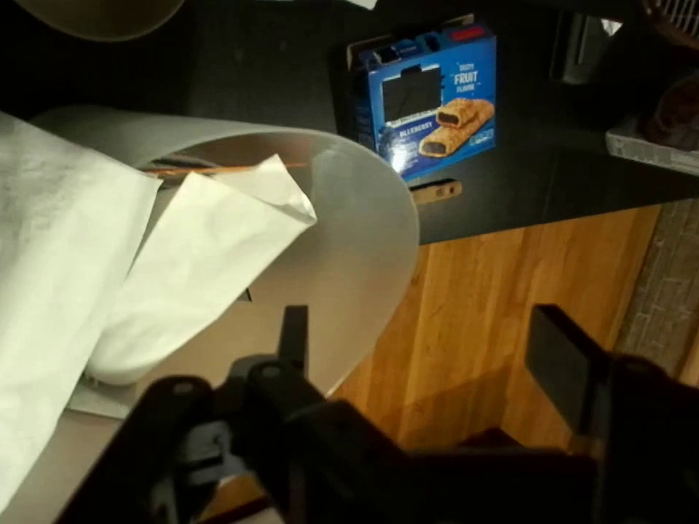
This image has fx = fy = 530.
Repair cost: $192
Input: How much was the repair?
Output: $192
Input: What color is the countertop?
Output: Black
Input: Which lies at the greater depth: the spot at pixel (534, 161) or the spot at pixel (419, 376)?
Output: the spot at pixel (419, 376)
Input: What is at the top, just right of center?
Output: A blue box of blueberry fruit bars
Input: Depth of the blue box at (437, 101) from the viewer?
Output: 67 centimetres
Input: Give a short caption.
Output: Gripper above a bin with crumpled white paper
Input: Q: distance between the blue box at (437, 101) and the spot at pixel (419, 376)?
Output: 179 centimetres
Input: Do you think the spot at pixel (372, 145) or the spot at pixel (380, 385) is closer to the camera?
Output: the spot at pixel (372, 145)
